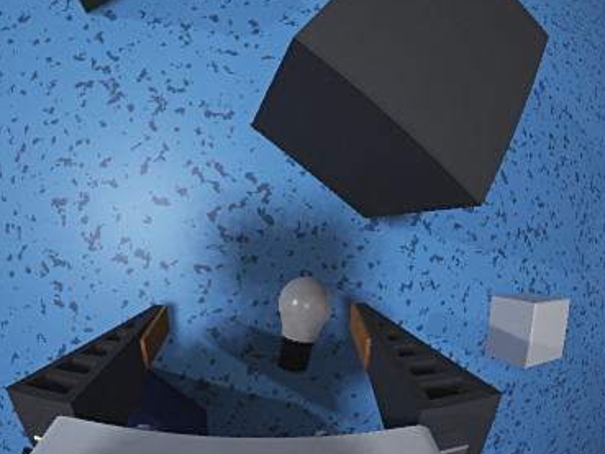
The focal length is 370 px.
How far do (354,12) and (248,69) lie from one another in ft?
0.280

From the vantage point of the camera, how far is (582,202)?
223 millimetres

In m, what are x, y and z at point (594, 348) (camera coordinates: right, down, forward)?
(0.246, 0.106, 0.230)

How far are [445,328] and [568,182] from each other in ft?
0.485

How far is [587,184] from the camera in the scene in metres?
0.226

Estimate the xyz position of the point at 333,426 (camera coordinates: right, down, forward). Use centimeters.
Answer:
(1.7, 10.2, 16.7)

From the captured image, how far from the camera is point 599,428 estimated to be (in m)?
0.242

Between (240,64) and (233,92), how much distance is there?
15mm

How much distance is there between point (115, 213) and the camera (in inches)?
5.60

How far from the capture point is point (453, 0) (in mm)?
94

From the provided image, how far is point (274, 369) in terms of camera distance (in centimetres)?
15.9

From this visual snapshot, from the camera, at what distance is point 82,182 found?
0.453ft

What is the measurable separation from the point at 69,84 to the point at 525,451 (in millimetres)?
373

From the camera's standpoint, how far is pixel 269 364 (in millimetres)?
159
